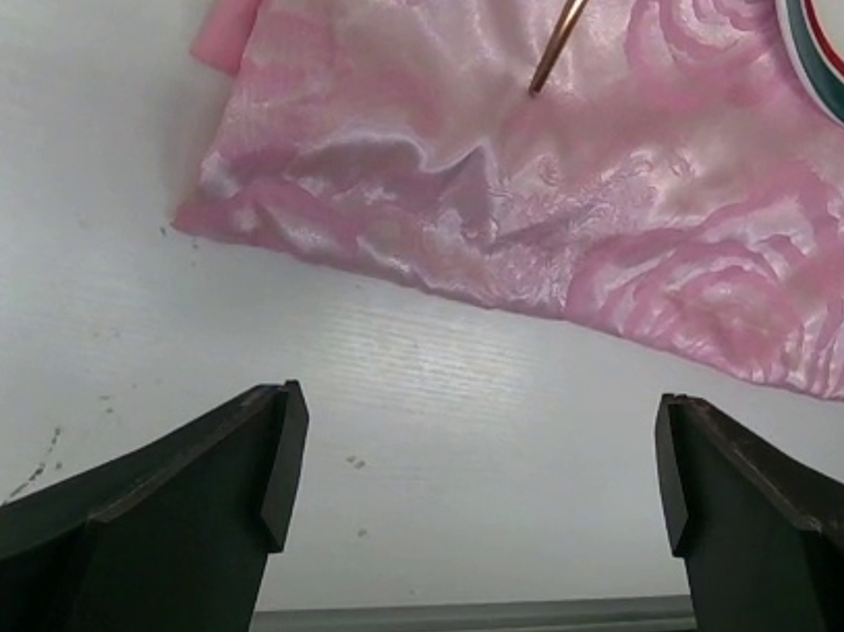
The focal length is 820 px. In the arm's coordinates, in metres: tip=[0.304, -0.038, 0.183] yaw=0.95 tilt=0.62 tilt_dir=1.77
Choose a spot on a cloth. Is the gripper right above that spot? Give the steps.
Cloth: pixel (670, 202)
Going straight down, the gripper lands at: (290, 189)
Offset right in the picture ≈ 0.161 m
Offset up in the picture ≈ -0.025 m
Picture right, in the arm's axes = (cos(yaw), sin(yaw)) = (cos(0.95), sin(0.95)) = (0.582, 0.813)
Picture up, in the arm's axes = (-sin(yaw), cos(yaw)) = (-0.813, 0.582)
Move = offset right * picture right + offset up * picture up = 0.161 * (0.582, 0.813) + (-0.025) * (-0.813, 0.582) = (0.114, 0.116) m
New position = tip + move = (0.304, -0.038) + (0.114, 0.116) = (0.418, 0.078) m
Distance to move = sqrt(0.114^2 + 0.116^2) = 0.163 m
Lined up (within 0.02 m)? 0.163 >= 0.02, so no
